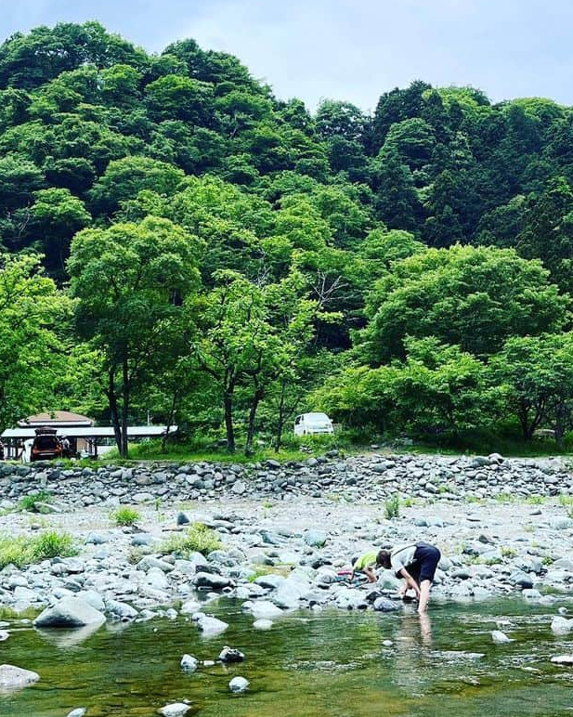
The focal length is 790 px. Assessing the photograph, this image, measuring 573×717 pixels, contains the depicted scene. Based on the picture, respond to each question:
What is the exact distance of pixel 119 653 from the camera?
7.85m

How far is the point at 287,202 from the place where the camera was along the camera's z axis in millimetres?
67315

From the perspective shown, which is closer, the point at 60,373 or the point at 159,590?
the point at 159,590

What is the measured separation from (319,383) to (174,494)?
70.9 feet

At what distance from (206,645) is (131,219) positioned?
53462mm

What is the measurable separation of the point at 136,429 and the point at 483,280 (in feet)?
74.3

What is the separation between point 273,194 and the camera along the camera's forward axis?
75626 millimetres

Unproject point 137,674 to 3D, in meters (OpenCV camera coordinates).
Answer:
(-1.34, 2.85, 6.93)

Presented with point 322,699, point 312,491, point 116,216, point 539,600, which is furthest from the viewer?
point 116,216

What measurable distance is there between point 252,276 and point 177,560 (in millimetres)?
40873

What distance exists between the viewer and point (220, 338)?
32.0m

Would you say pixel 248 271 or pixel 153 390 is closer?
pixel 153 390

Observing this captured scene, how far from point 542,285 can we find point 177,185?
116ft

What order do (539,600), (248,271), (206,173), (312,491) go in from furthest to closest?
1. (206,173)
2. (248,271)
3. (312,491)
4. (539,600)

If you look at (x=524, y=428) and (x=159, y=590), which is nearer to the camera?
(x=159, y=590)

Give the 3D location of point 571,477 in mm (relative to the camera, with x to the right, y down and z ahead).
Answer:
(10221, 4316, 28766)

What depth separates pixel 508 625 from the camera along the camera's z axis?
8863 millimetres

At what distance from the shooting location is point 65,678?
685 cm

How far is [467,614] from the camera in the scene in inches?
379

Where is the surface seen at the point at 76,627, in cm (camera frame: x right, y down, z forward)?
(-253, 324, 927)

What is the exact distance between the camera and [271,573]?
40.4 ft

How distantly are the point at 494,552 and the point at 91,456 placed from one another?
91.8ft

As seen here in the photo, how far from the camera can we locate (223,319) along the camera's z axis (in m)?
32.3
